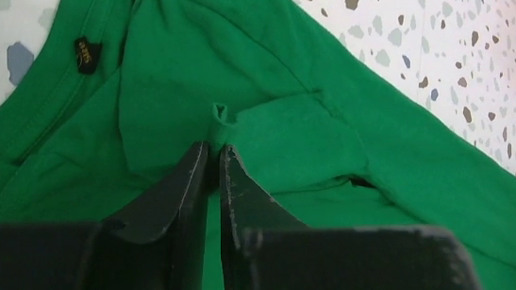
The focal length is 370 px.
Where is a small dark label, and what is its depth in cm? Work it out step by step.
Location: (85, 53)
Endpoints: (88, 41), (88, 74)
Size in pixels = 74 − 41 = 33 px
Actual size ≈ 1.7 cm
Depth = focal length × actual size / size in pixels = 370 × 1.7 / 33 = 19.1 cm
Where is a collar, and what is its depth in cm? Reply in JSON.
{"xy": [58, 50], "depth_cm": 19.2}
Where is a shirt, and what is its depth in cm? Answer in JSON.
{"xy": [209, 31], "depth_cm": 22.9}
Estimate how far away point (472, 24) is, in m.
0.454
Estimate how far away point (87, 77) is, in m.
0.196
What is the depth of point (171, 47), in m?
0.219
